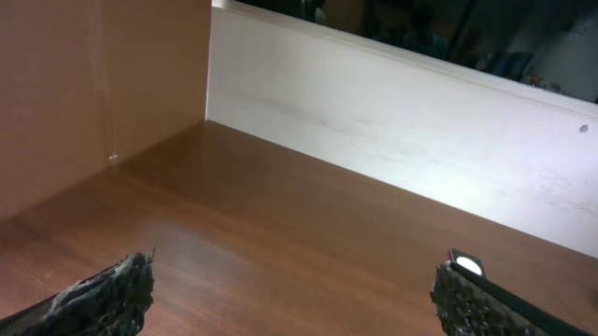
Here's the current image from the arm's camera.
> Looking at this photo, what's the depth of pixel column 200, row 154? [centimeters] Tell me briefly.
The range from the camera to pixel column 200, row 154 is 84.1 centimeters.
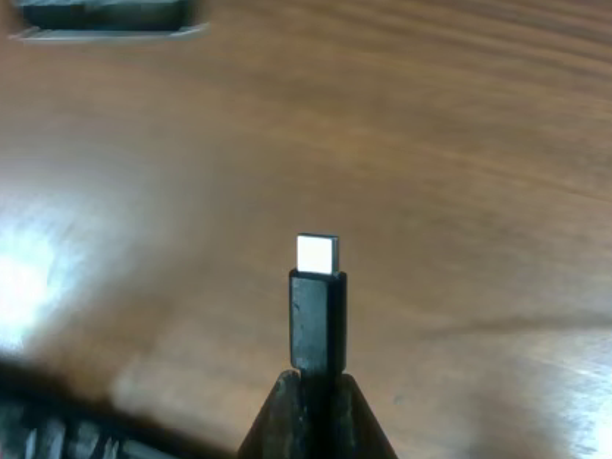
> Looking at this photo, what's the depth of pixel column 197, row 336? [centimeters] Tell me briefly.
The range from the camera to pixel column 197, row 336 is 35.8 centimeters.
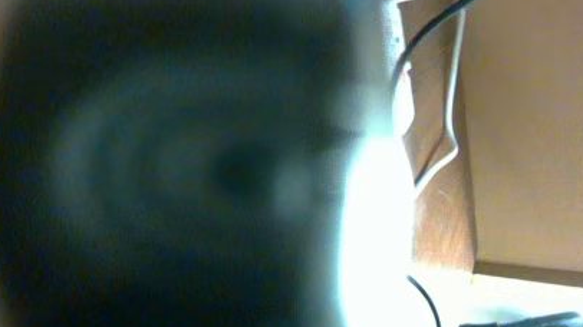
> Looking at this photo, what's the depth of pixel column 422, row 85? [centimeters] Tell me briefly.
The range from the camera to pixel column 422, row 85 is 52.2 centimeters.
